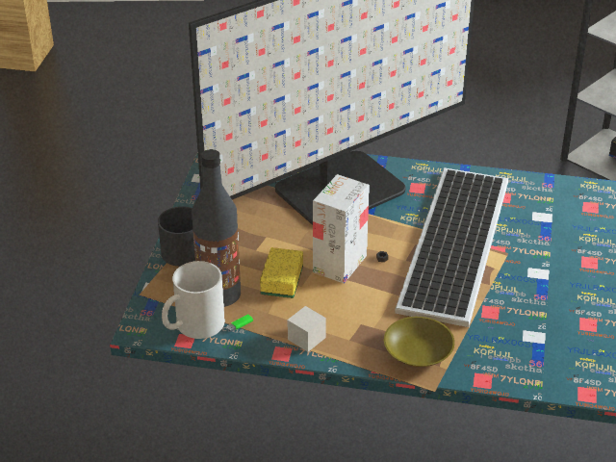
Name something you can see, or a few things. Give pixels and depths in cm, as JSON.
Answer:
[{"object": "mug", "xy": [176, 236], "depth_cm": 218.5}, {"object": "box", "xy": [340, 228], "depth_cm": 211.7}]

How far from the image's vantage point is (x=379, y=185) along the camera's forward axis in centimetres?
240.5

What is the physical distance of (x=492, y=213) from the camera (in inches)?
91.45

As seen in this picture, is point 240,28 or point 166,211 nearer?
point 240,28

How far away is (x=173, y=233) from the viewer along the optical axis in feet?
7.16

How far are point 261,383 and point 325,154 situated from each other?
837 mm

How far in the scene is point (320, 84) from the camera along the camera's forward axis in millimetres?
2217

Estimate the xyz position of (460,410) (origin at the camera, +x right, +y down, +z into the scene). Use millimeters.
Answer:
(362, 425, 2895)

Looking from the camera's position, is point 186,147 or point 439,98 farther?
point 186,147

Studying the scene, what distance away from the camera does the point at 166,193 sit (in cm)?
356.2

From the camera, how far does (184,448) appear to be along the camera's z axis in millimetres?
2807

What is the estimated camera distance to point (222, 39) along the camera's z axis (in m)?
2.03

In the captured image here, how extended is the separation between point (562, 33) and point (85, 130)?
1.70 metres

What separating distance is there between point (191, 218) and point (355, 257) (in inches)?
12.37

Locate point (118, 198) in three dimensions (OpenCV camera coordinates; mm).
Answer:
(-549, -94, 3545)

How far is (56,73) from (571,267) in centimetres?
235.5

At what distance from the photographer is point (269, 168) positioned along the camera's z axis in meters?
2.25

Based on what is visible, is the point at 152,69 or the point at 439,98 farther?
the point at 152,69
